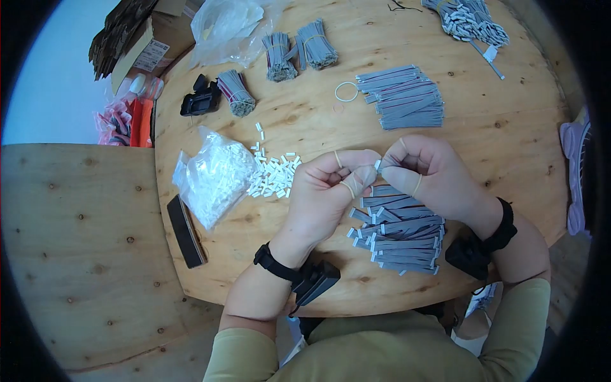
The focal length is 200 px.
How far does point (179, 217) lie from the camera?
0.37 m

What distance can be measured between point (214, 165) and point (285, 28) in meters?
0.29

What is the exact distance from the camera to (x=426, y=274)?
206 mm

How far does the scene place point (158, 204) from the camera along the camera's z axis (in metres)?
0.44

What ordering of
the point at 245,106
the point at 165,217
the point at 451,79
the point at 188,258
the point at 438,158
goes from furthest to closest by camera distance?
the point at 165,217 > the point at 188,258 > the point at 245,106 > the point at 451,79 > the point at 438,158

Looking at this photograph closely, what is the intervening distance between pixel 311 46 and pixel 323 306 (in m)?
0.40

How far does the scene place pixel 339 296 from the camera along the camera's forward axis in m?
0.26

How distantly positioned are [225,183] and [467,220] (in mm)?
313

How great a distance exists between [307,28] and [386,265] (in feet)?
1.19

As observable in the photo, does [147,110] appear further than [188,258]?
Yes

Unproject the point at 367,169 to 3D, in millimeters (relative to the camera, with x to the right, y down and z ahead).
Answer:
(66, -16, 181)

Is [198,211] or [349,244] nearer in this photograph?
[349,244]

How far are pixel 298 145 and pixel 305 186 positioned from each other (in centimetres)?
10.4

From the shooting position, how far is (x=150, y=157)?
447 mm

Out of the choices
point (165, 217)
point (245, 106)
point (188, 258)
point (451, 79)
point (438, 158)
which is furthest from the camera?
point (165, 217)

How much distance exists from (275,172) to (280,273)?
0.466 feet

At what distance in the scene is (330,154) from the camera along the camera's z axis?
0.19m

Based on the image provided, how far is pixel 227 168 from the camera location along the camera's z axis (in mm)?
282

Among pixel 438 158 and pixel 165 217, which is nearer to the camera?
pixel 438 158

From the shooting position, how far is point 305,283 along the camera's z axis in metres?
0.21

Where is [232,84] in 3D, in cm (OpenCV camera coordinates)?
(-11.1, -17.1, 28.4)

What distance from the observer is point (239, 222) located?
324 millimetres

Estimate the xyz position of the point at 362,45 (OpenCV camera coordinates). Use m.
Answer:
(0.099, -0.217, 0.234)
